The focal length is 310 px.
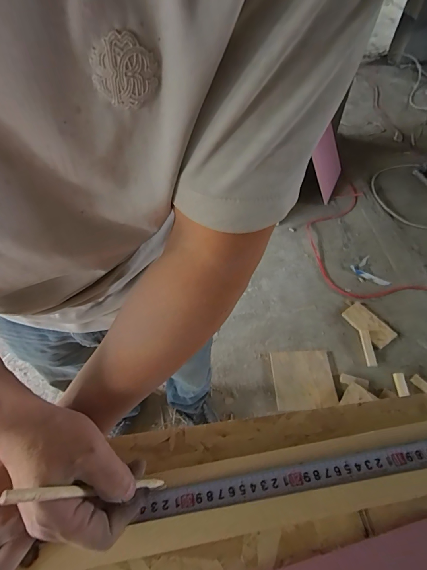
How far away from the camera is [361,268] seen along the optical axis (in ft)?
4.853

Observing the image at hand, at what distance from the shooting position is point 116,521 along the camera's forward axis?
23.0 cm

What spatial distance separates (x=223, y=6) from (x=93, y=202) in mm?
124

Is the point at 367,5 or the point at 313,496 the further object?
the point at 313,496

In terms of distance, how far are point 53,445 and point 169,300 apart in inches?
5.23

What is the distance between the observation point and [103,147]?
6.32 inches

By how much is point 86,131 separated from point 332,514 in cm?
35.4

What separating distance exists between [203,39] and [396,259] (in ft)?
5.274

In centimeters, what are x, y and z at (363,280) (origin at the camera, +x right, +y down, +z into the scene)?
(69.5, -2.1, 143.2)

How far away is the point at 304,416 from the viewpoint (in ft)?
1.095

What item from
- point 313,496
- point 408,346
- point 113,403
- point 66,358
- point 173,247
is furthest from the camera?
point 408,346

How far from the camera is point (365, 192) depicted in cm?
180.4

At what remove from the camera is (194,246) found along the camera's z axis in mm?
200

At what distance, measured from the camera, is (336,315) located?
1346 millimetres

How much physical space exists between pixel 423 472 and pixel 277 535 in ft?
0.478

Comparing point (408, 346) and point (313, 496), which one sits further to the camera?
point (408, 346)

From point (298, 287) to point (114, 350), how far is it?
125.6 centimetres

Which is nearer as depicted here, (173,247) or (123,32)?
(123,32)

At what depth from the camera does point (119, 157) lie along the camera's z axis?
16.8 centimetres

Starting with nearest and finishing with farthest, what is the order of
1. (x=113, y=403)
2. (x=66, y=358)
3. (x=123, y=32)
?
1. (x=123, y=32)
2. (x=113, y=403)
3. (x=66, y=358)

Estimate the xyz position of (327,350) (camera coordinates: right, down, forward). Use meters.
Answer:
(0.450, 0.257, 1.222)

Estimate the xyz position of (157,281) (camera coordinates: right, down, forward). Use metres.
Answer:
(-0.039, -0.003, 0.215)

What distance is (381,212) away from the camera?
166.3 centimetres
